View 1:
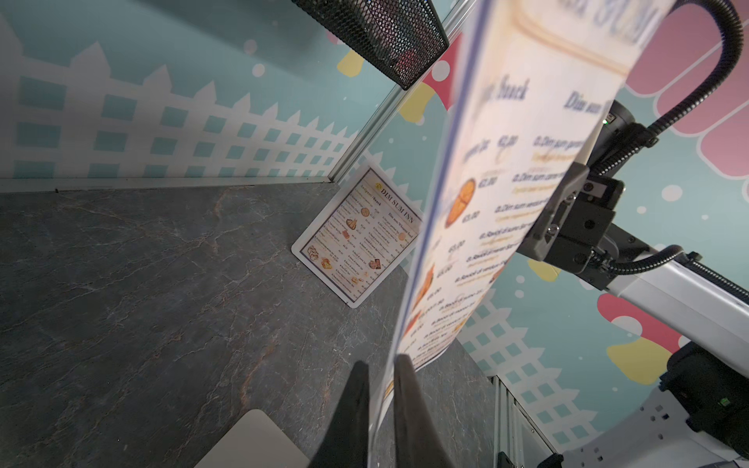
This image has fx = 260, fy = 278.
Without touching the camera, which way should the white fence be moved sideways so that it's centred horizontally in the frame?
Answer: right
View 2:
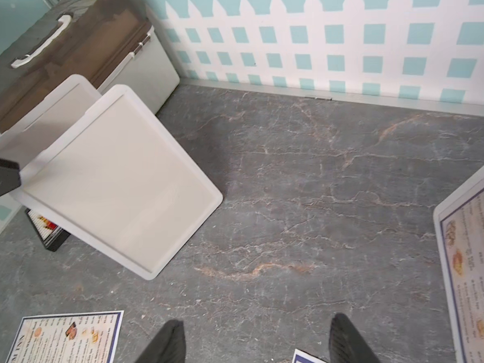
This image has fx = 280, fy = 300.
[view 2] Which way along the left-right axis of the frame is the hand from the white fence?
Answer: left
